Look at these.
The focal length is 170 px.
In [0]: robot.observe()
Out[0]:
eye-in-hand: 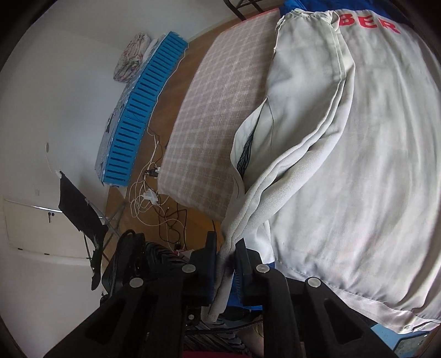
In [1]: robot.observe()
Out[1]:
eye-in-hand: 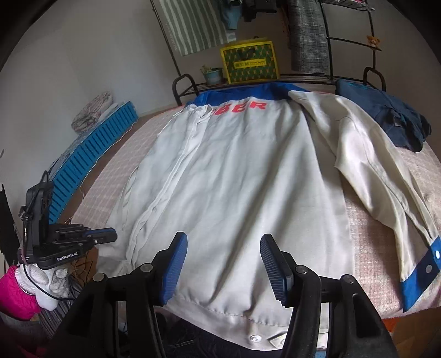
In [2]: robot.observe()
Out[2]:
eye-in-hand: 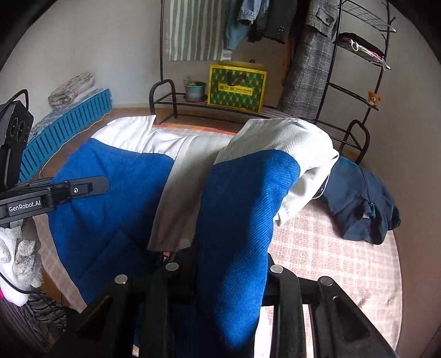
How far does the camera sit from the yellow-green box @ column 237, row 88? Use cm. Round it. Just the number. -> 85
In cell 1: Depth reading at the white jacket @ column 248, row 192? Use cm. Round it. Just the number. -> 25
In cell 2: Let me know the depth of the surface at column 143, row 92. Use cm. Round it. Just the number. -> 143
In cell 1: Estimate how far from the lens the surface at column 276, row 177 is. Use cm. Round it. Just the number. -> 24
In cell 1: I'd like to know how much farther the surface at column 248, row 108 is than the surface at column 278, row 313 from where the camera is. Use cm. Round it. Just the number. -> 27
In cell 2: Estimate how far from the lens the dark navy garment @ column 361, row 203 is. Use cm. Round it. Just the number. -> 30
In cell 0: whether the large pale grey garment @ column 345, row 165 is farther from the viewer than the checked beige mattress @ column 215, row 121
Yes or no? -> no
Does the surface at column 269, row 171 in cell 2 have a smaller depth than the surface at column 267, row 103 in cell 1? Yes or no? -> yes
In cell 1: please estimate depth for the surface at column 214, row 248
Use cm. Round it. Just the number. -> 21
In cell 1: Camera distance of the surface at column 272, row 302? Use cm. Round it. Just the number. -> 14
